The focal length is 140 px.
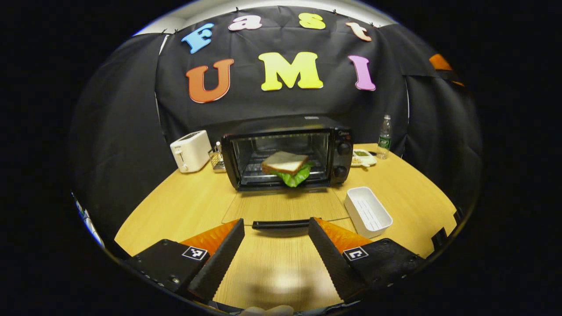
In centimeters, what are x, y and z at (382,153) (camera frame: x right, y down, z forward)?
(44.0, -3.8, 47.4)

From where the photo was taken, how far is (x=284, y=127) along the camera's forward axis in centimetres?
32.8

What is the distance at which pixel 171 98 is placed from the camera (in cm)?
58.8

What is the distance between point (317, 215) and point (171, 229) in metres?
0.381

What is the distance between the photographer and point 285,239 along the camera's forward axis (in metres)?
0.240

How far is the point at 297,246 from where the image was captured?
8.66 inches

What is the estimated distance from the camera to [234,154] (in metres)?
0.355

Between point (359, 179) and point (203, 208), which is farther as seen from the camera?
point (359, 179)

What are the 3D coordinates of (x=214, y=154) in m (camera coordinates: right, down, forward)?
(-0.254, -0.033, 0.516)

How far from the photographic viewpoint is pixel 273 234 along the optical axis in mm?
254

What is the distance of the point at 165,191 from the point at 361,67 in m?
1.206

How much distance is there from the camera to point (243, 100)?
646 mm

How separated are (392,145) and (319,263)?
0.917 meters

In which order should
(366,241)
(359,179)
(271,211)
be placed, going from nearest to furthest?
(366,241)
(271,211)
(359,179)

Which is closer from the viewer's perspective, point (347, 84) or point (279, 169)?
point (279, 169)

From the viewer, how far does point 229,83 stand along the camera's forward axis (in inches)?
23.88

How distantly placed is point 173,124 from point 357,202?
3.343 ft

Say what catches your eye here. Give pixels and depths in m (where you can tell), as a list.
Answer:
- plastic bottle [385, 137]: 0.437 m
- electric oven [288, 147]: 0.530 m
- door handle [281, 224]: 0.240 m
- table [408, 184]
